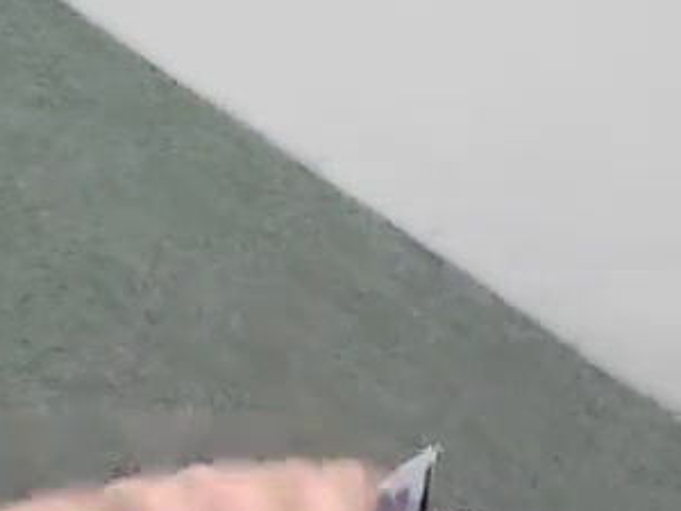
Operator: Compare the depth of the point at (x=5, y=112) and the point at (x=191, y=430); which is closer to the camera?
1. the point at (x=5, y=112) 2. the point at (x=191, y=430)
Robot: 2
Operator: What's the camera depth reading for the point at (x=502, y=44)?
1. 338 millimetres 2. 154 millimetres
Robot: 1
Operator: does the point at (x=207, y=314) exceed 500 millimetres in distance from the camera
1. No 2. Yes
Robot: 1
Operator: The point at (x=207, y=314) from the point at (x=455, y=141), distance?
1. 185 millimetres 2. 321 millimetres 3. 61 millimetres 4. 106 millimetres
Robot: 4
